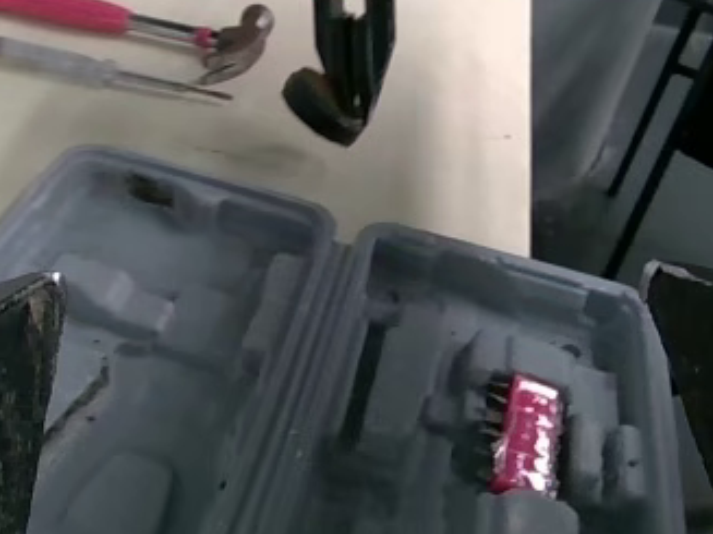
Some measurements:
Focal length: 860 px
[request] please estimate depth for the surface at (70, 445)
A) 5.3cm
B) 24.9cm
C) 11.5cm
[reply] B) 24.9cm
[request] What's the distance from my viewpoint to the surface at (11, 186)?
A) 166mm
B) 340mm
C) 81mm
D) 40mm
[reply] B) 340mm
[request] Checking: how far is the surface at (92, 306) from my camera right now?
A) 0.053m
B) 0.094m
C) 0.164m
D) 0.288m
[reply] D) 0.288m
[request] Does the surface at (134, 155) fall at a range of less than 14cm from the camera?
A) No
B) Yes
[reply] A) No
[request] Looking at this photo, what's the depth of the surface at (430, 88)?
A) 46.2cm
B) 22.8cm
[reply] A) 46.2cm
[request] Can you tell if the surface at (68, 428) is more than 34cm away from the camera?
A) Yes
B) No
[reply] B) No
